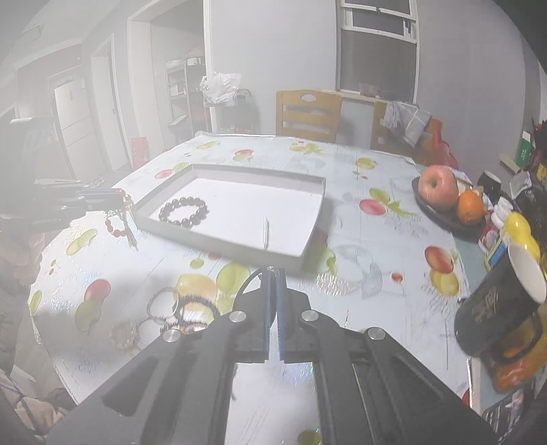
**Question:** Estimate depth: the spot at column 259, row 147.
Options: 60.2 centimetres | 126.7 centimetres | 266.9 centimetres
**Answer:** 60.2 centimetres

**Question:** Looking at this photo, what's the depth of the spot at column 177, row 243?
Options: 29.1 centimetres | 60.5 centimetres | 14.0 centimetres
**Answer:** 29.1 centimetres

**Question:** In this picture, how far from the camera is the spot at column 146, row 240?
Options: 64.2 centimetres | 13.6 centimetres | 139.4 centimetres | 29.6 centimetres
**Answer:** 29.6 centimetres

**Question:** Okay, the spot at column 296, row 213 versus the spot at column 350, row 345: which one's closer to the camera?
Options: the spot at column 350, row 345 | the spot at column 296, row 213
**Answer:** the spot at column 350, row 345

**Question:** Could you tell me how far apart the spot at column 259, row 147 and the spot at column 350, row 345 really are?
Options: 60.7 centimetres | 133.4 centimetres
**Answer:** 60.7 centimetres

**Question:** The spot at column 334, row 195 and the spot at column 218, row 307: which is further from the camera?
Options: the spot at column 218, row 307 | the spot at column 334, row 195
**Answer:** the spot at column 334, row 195

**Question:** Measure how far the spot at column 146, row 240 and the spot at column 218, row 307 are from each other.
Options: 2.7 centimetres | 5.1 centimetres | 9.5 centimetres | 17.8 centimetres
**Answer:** 17.8 centimetres

